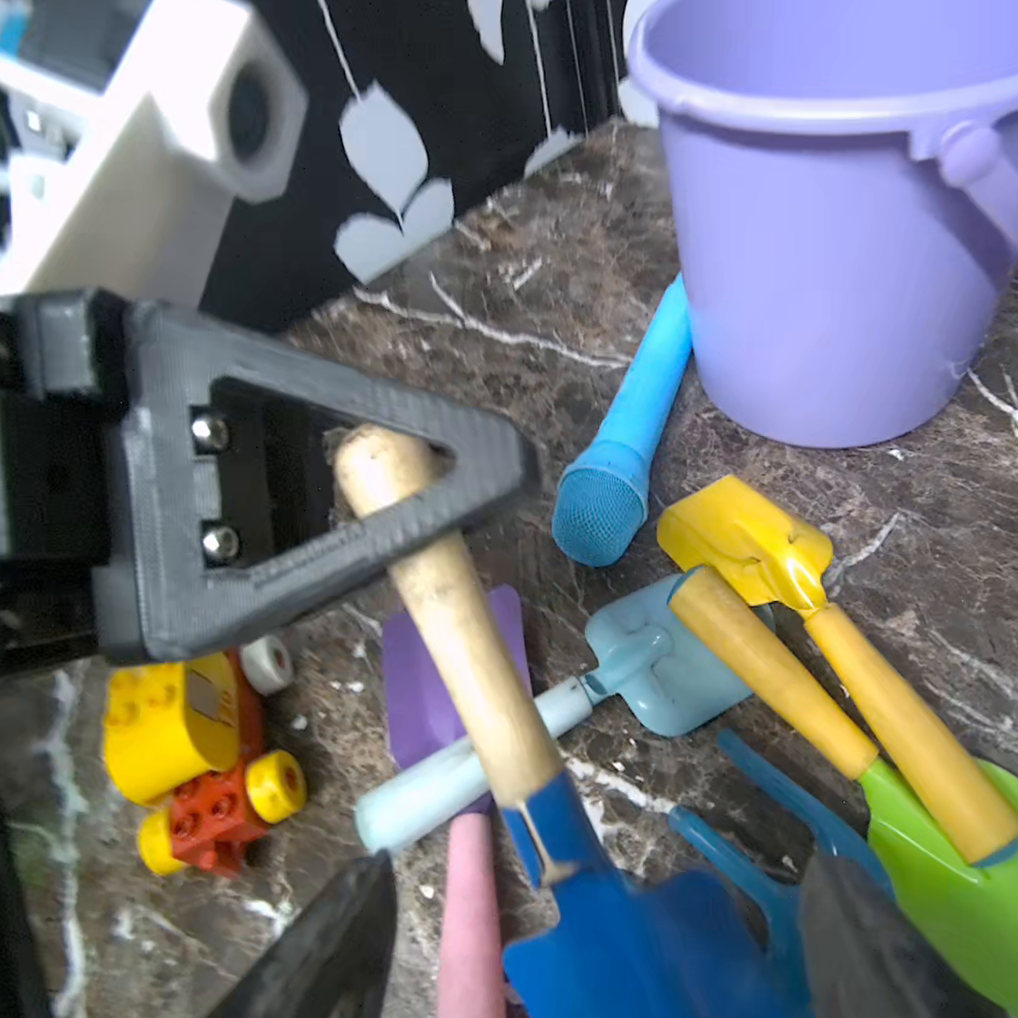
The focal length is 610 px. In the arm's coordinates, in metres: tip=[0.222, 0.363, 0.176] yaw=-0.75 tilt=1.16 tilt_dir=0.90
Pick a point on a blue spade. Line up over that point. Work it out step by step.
Blue spade: pixel (634, 951)
Spot straight below the gripper: (634, 933)
Offset right in the picture ≈ -0.001 m
Offset up in the picture ≈ -0.004 m
Picture right, in the arm's axes = (cos(yaw), sin(yaw)) = (cos(-0.75), sin(-0.75)) = (0.732, -0.682)
Picture up, in the arm's axes = (-sin(yaw), cos(yaw)) = (0.682, 0.732)
Move = offset right × picture right + offset up × picture up = -0.001 × (0.732, -0.682) + (-0.004) × (0.682, 0.732) = (-0.003, -0.002) m
Goal = tip + move = (0.222, 0.363) + (-0.003, -0.002) = (0.219, 0.361) m
Length of the move = √((-0.003)² + (-0.002)²) = 0.004 m
Lined up before moving (within 0.02 m)? 0.004 < 0.02, so yes
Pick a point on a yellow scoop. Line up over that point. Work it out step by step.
Yellow scoop: pixel (747, 536)
Spot straight below the gripper: (634, 933)
Offset right in the picture ≈ 0.050 m
Offset up in the picture ≈ 0.168 m
Picture right, in the arm's axes = (cos(yaw), sin(yaw)) = (cos(-0.75), sin(-0.75)) = (0.732, -0.682)
Picture up, in the arm's axes = (-sin(yaw), cos(yaw)) = (0.682, 0.732)
Move = offset right × picture right + offset up × picture up = 0.050 × (0.732, -0.682) + 0.168 × (0.682, 0.732) = (0.151, 0.089) m
Goal = tip + move = (0.222, 0.363) + (0.151, 0.089) = (0.373, 0.452) m
Length of the move = √(0.151² + 0.089²) = 0.175 m
Lined up before moving (within 0.02 m)? 0.175 ≥ 0.02, so no
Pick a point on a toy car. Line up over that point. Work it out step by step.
Toy car: pixel (191, 755)
Spot straight below the gripper: (634, 933)
Offset right in the picture ≈ -0.185 m
Offset up in the picture ≈ 0.068 m
Picture right, in the arm's axes = (cos(yaw), sin(yaw)) = (cos(-0.75), sin(-0.75)) = (0.732, -0.682)
Picture up, in the arm's axes = (-sin(yaw), cos(yaw)) = (0.682, 0.732)
Move = offset right × picture right + offset up × picture up = -0.185 × (0.732, -0.682) + 0.068 × (0.682, 0.732) = (-0.089, 0.176) m
Goal = tip + move = (0.222, 0.363) + (-0.089, 0.176) = (0.133, 0.539) m
Length of the move = √((-0.089)² + 0.176²) = 0.197 m
Lined up before moving (within 0.02 m)? 0.197 ≥ 0.02, so no
